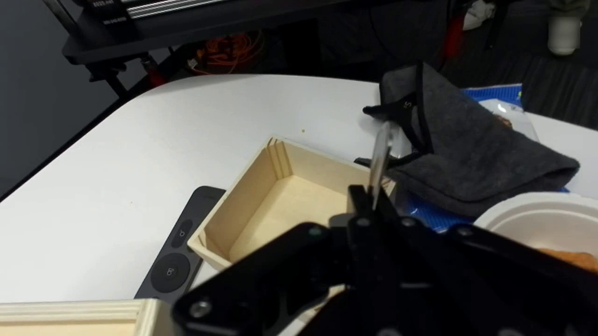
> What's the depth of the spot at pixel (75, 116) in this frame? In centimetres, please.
Approximately 148.1 cm.
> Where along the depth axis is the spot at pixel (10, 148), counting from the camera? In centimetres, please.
Maybe 127.0 cm.
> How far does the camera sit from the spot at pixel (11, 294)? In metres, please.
It's roughly 0.352 m from the lens.
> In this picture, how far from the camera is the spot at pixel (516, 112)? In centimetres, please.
35.7 cm.
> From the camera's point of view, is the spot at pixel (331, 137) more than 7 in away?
Yes.
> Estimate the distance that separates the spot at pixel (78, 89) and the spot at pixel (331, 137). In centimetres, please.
My estimate is 147.9 cm.
